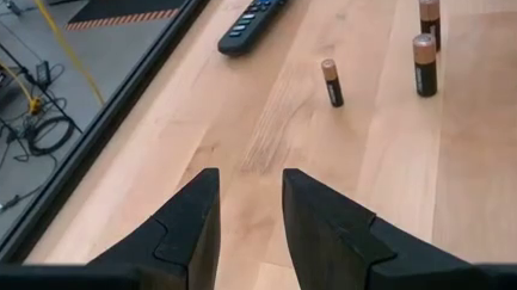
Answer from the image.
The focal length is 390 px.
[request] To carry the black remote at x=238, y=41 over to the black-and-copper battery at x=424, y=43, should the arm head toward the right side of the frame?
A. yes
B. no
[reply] A
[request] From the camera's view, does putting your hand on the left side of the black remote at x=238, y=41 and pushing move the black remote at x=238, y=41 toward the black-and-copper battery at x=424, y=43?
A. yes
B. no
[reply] A
